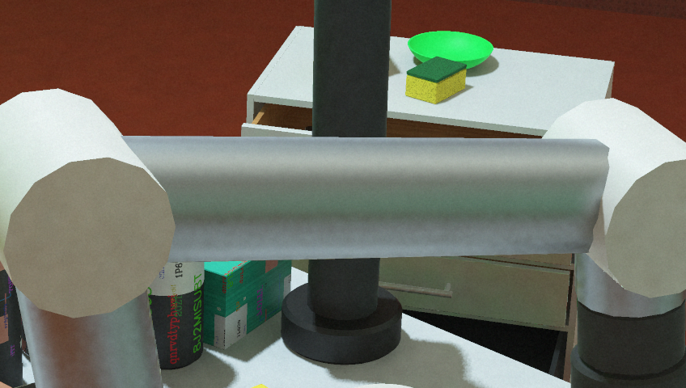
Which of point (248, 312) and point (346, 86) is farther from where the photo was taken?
point (248, 312)

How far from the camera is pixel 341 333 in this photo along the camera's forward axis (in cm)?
178.7

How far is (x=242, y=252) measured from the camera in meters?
1.178

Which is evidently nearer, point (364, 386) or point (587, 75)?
point (364, 386)

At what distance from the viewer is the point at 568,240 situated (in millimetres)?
1268

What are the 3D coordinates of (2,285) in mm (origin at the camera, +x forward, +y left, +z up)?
(1676, 282, -76)

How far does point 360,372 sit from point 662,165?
596mm

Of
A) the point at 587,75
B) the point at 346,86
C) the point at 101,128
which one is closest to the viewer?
the point at 101,128

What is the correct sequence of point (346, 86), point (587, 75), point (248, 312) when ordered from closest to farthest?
point (346, 86) < point (248, 312) < point (587, 75)

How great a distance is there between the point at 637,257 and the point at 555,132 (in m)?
0.108

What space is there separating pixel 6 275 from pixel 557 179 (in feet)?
1.950

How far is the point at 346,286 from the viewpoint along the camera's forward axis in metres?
1.792

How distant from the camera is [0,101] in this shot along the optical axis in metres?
4.392

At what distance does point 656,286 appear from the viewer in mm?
1289

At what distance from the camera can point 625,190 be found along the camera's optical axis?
4.105 ft

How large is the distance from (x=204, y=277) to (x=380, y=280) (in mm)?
1317

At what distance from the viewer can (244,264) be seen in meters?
1.810

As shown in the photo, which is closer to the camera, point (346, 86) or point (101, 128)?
point (101, 128)

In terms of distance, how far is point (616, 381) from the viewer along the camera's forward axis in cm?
133.3

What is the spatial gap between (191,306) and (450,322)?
5.126 ft

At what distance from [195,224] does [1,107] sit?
0.133 m

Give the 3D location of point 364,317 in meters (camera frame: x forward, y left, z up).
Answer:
(1.812, -0.019, -0.110)

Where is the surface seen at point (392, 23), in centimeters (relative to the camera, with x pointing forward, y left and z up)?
(496.3, -12.2, 42.0)
